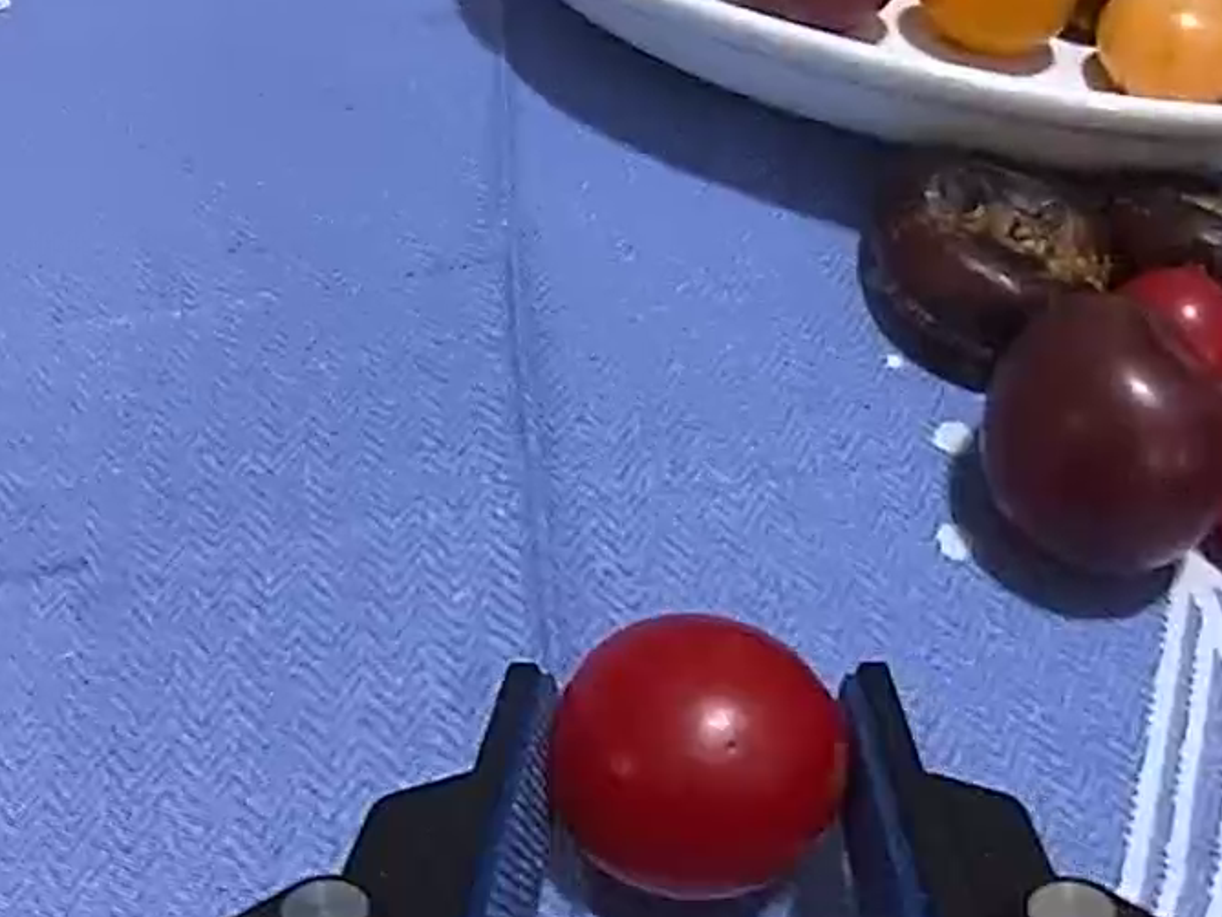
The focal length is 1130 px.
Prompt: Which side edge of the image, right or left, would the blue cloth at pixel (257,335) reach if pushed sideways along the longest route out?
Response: Right.

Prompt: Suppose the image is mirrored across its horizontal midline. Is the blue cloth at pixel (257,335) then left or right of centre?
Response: Left.

